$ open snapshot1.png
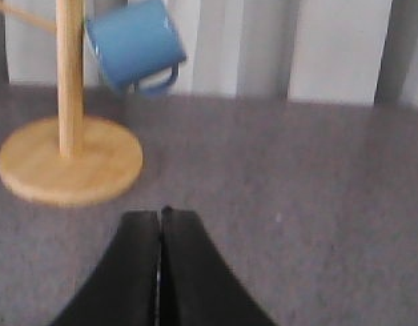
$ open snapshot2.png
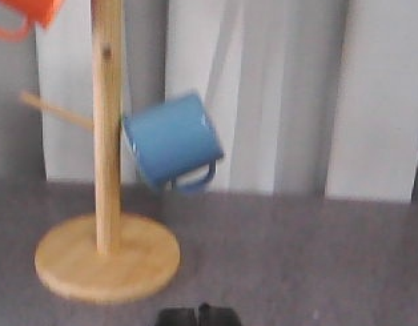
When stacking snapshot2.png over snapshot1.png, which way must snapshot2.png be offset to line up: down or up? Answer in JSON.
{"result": "up"}
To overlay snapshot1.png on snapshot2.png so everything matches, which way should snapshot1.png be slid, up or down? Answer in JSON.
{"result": "down"}
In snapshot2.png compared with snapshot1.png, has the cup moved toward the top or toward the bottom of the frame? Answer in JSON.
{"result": "toward the bottom"}
